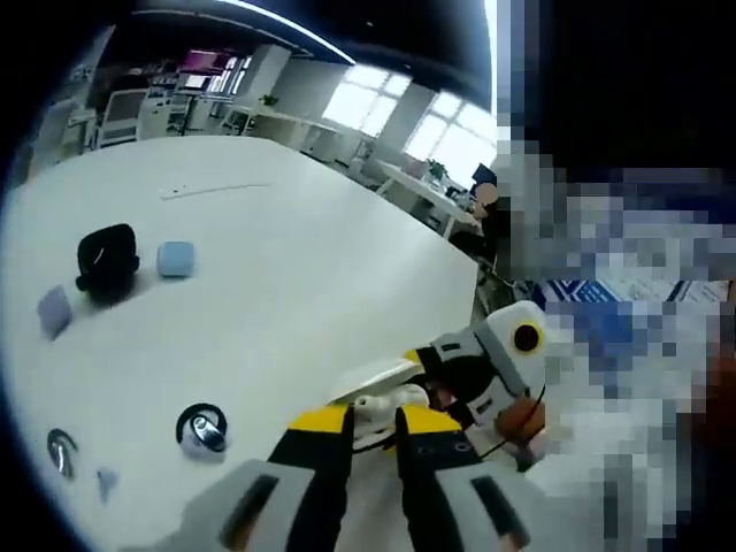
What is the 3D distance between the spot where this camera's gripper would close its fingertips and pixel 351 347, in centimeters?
16.8

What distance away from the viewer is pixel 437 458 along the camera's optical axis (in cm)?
6.6

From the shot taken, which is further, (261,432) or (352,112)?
(352,112)

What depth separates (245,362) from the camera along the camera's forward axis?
20.8 cm

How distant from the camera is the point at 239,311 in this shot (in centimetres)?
24.9

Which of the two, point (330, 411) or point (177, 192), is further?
point (177, 192)

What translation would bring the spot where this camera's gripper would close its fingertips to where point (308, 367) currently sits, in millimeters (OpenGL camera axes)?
(-66, -29, -117)

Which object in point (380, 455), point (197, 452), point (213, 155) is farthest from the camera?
point (213, 155)

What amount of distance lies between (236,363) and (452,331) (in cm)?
35.4

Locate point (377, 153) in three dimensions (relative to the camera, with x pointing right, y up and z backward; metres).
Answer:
(0.081, 2.862, -4.435)

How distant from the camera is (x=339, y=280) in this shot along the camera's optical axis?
1.257 ft

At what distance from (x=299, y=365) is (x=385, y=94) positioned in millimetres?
5532

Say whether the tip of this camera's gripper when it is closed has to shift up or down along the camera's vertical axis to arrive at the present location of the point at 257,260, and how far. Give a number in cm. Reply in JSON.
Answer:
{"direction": "up", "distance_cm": 9.7}

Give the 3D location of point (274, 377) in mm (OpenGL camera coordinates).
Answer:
(-97, -84, -213)

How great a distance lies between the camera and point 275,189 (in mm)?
546

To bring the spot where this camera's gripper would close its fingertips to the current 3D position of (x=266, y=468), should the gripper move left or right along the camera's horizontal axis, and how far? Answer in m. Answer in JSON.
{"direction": "left", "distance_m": 0.030}

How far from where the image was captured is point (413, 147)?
4.165 m

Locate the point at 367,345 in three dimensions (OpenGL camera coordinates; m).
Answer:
(-0.008, -0.068, -0.305)

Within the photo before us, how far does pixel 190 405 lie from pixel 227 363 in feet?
0.193

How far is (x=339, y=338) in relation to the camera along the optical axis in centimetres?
29.4

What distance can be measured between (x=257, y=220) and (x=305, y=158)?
2.428ft

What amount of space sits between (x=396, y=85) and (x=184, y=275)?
5.527 meters

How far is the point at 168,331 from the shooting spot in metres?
0.179

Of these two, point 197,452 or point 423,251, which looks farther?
point 423,251

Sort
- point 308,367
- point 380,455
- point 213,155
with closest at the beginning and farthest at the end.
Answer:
point 380,455, point 308,367, point 213,155

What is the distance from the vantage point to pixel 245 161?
2.044 ft

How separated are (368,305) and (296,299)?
0.113m
